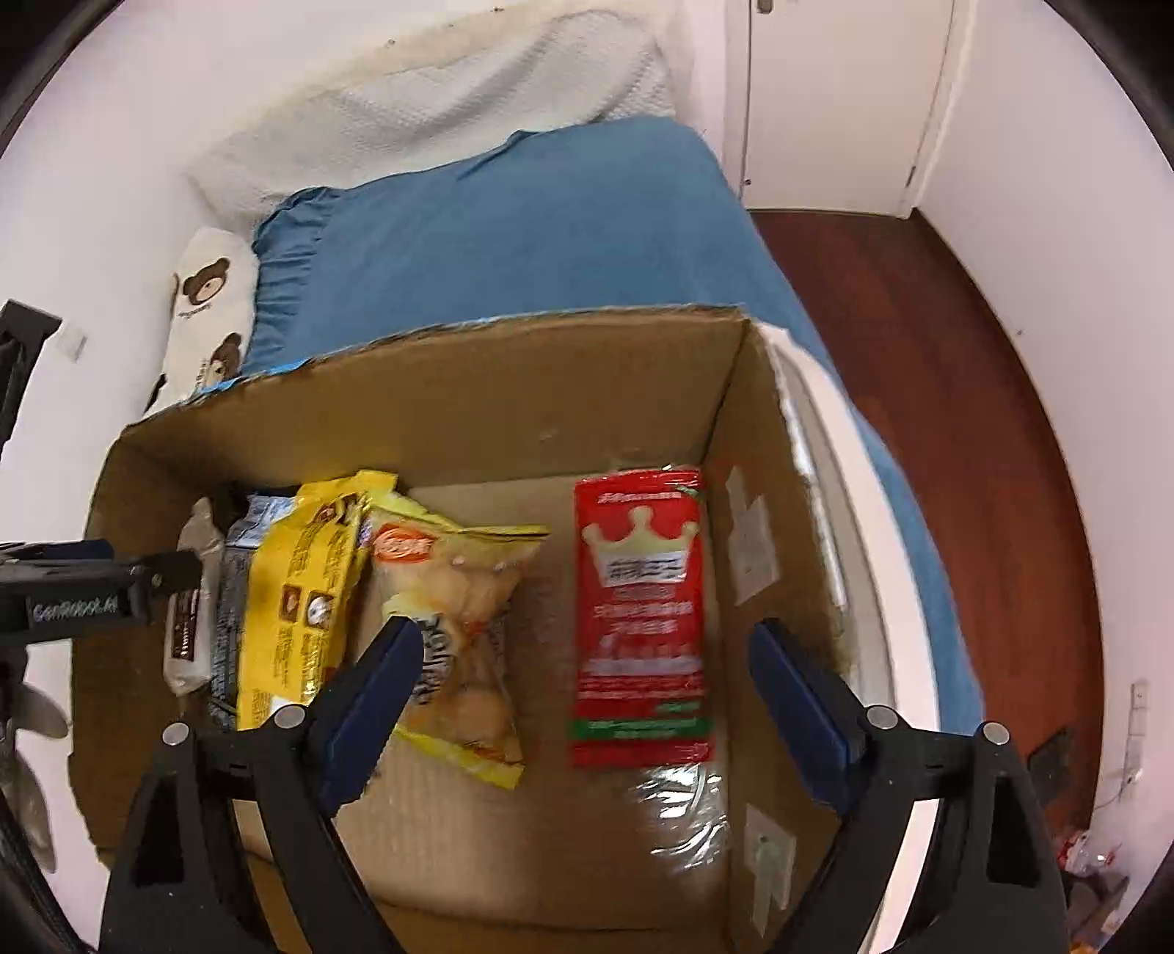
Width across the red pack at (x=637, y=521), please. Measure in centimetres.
5.4 cm
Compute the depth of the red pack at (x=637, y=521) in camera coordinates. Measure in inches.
8.0 in
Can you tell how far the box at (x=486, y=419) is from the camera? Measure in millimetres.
176 mm
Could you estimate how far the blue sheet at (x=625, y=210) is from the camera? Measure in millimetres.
762 mm
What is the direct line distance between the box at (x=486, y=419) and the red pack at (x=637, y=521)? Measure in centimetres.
8.0 cm
